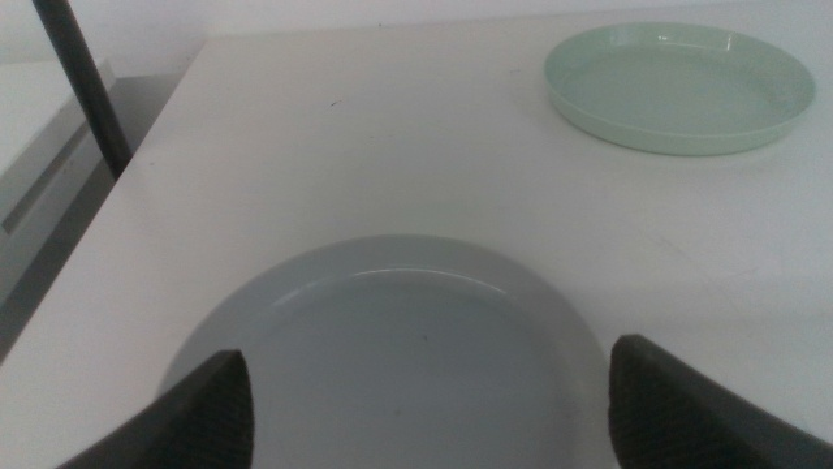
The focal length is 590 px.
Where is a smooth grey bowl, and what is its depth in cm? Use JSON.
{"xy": [389, 345], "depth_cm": 27.6}
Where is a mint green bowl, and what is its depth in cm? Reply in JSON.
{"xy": [677, 85], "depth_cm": 47.3}
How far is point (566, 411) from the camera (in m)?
0.242
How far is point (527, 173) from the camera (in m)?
0.387
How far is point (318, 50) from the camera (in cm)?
57.2
